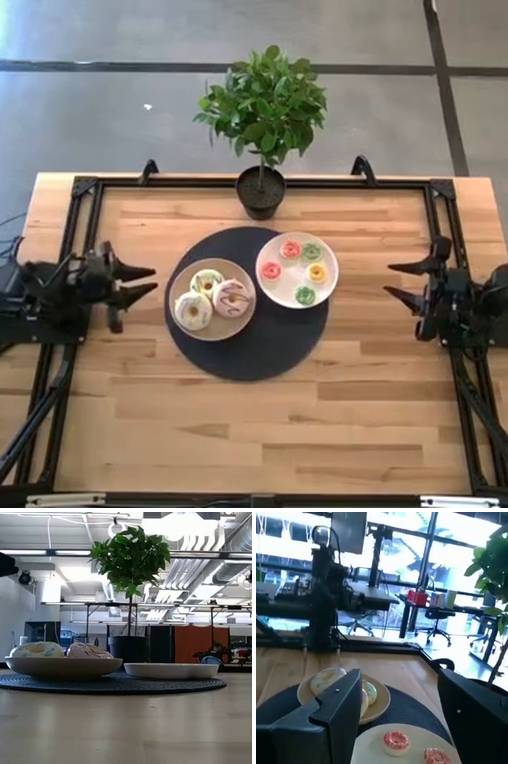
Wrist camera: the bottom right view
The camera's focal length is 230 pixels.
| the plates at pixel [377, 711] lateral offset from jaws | 2.0 centimeters to the left |
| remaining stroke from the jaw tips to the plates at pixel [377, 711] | 29.3 centimeters |
